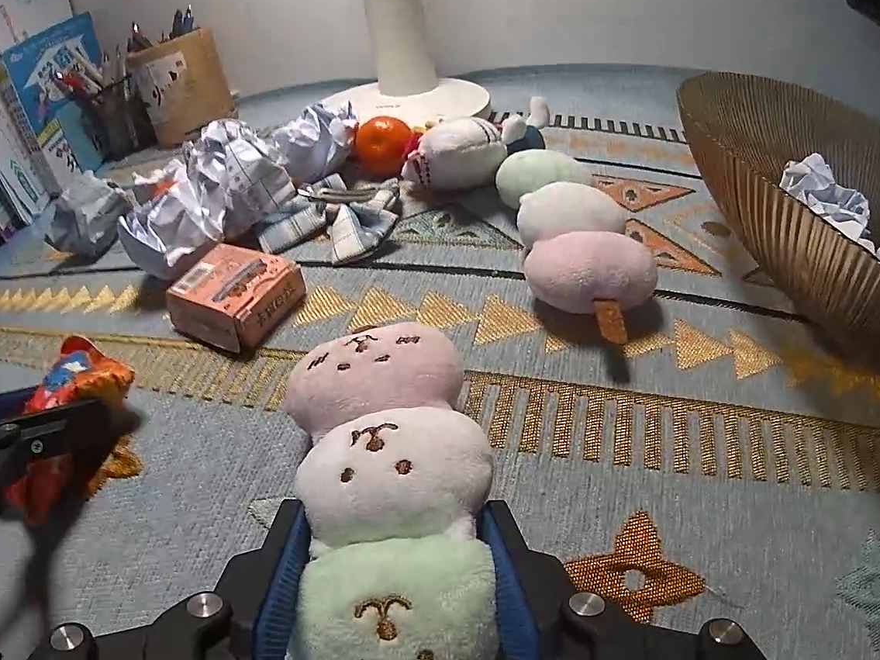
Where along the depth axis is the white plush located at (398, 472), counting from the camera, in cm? roughly 10.4 centimeters
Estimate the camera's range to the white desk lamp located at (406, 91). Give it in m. roughly 0.342 meters
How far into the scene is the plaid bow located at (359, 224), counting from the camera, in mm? roughly 233 millimeters
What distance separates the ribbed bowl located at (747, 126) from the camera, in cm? roughly 20.2 centimeters
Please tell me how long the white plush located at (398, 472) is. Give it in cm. roughly 4.8 centimeters
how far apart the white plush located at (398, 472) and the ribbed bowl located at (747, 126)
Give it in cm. roughly 30.6 centimeters
